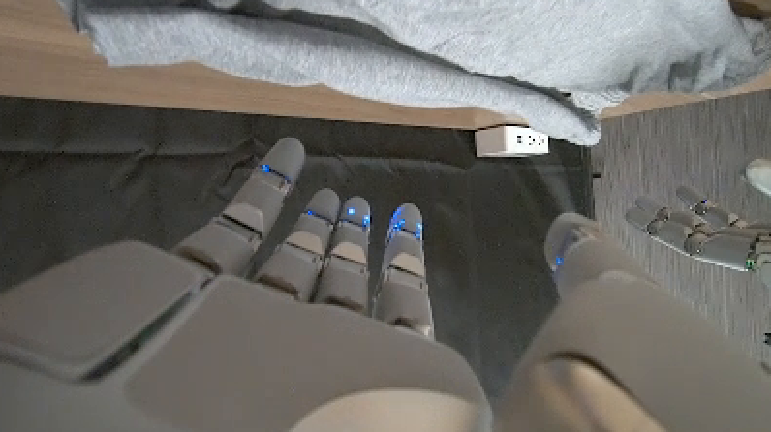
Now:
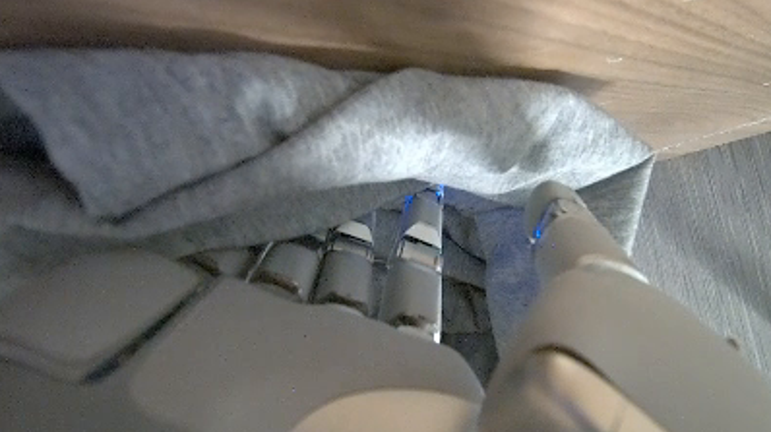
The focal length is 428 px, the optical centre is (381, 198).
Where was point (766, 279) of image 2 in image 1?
hidden
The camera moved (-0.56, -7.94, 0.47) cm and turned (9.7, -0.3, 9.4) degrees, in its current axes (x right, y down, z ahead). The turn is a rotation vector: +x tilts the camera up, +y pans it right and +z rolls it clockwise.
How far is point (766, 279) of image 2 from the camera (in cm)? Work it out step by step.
Same point in image 1: hidden, so can't triangulate
Depth ~ 153.9 cm
